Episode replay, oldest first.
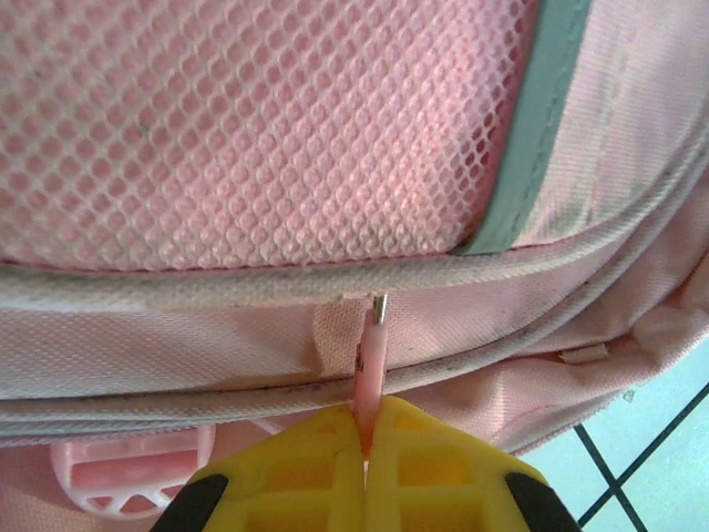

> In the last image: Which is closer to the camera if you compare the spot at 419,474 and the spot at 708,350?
the spot at 419,474
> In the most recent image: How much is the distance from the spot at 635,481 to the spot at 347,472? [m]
0.173 meters
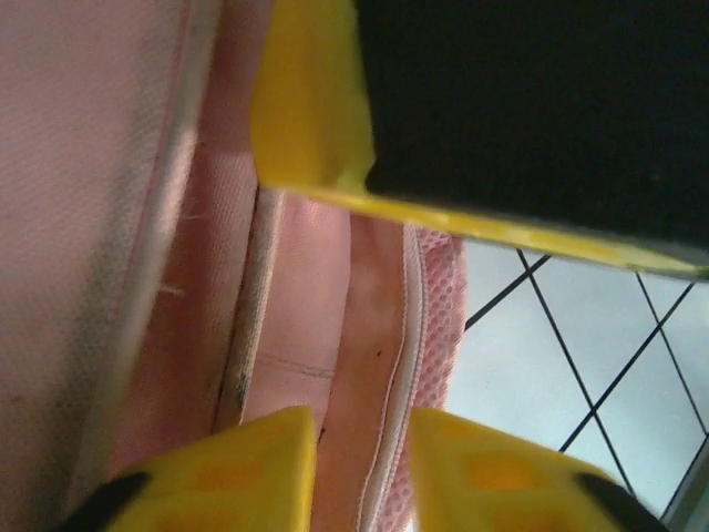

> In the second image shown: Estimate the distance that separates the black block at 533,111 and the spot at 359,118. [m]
0.016 meters
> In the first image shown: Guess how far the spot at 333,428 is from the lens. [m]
0.080 meters
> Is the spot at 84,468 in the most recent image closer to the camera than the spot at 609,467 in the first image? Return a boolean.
true
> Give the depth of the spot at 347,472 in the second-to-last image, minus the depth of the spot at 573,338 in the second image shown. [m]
-0.204 meters
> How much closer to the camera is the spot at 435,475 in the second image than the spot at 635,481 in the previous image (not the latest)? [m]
0.110 meters
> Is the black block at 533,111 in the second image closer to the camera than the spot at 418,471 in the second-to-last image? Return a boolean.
true
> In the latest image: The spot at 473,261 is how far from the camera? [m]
0.238 meters
